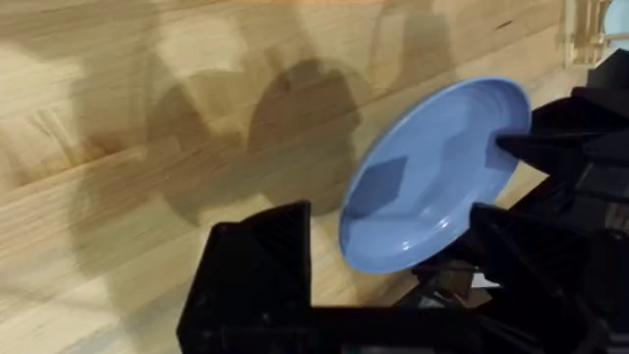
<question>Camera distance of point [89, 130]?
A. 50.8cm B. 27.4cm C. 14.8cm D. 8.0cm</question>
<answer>B.</answer>
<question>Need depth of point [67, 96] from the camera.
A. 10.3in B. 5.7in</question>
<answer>A.</answer>
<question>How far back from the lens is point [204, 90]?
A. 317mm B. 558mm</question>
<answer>A.</answer>
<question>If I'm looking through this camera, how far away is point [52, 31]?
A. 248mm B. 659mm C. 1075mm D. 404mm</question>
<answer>A.</answer>
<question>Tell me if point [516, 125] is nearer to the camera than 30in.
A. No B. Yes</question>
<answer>B.</answer>
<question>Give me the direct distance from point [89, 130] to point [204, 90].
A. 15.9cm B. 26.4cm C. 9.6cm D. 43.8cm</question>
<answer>C.</answer>
